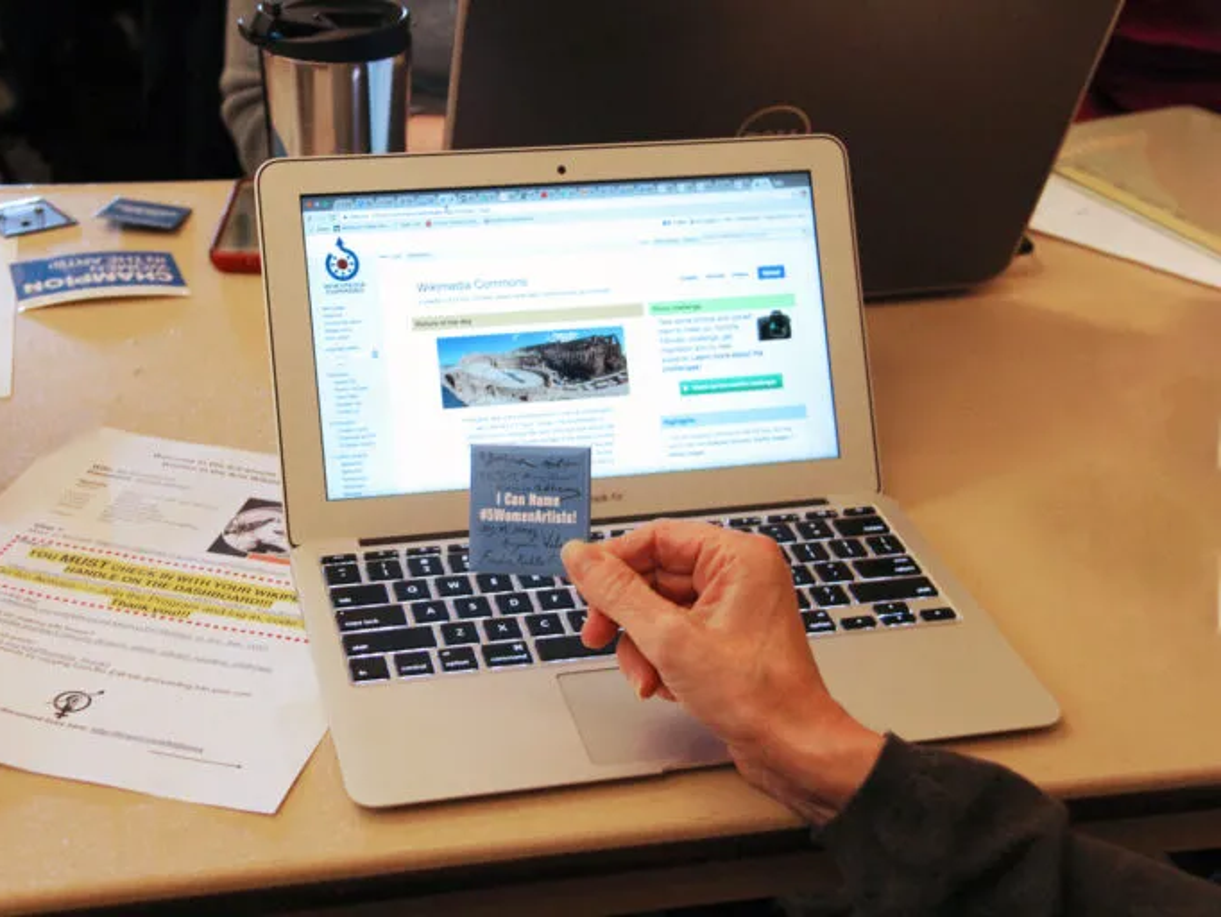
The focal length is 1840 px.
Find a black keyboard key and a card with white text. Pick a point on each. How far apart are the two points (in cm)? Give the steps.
Black keyboard key: pixel (389, 640), depth ≈ 80.2 cm
Card with white text: pixel (527, 507), depth ≈ 80.0 cm
Offset in the image plane ≈ 8.3 cm
Depth offset = 80.2 − 80.0 = 0.2 cm
Distance = √(offset in the image plane² + depth offset²) = √(8.3² + 0.2²) = 8.3 cm
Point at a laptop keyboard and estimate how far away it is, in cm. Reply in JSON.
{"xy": [552, 615], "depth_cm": 81.8}
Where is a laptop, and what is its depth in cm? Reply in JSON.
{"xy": [654, 427], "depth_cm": 89.6}
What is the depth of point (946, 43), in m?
1.019
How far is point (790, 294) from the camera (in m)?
0.916
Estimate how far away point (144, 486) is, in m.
0.913
